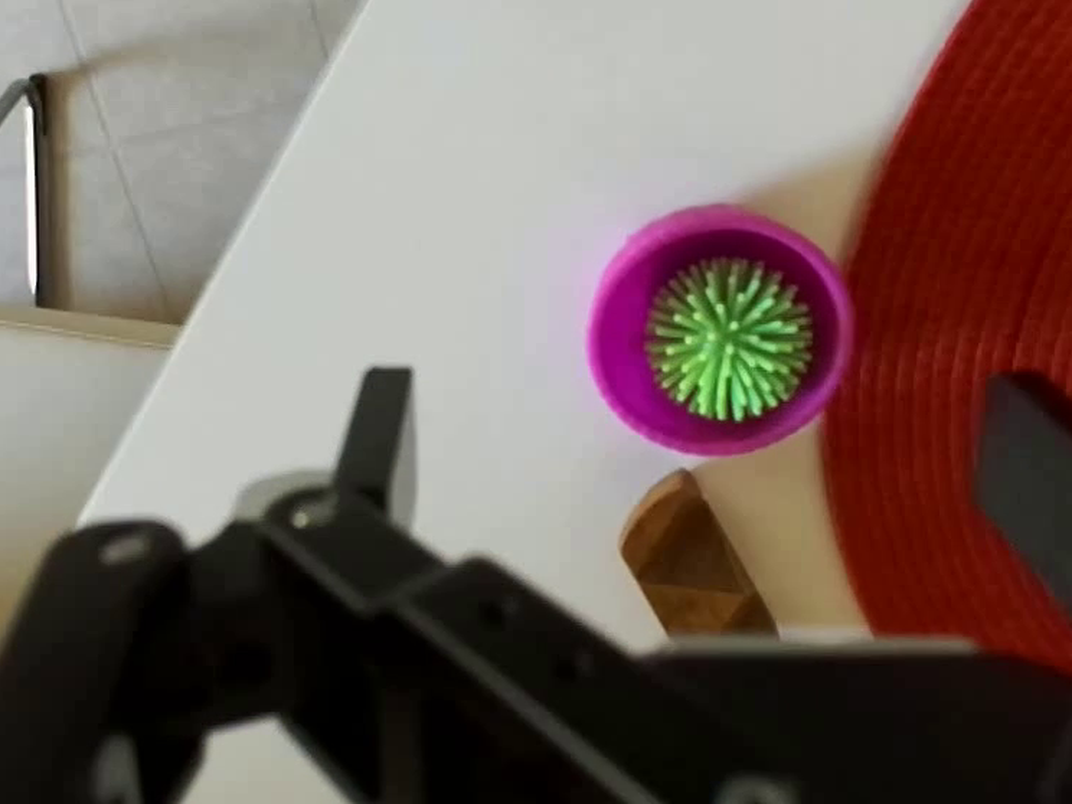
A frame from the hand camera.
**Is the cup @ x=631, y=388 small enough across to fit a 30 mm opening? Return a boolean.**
false

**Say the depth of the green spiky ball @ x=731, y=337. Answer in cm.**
Somewhere near 23.7 cm.

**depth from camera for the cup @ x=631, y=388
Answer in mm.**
Maybe 246 mm.

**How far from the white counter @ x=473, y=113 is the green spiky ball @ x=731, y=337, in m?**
approx 0.081 m

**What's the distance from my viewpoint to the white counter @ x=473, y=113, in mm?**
About 253 mm.

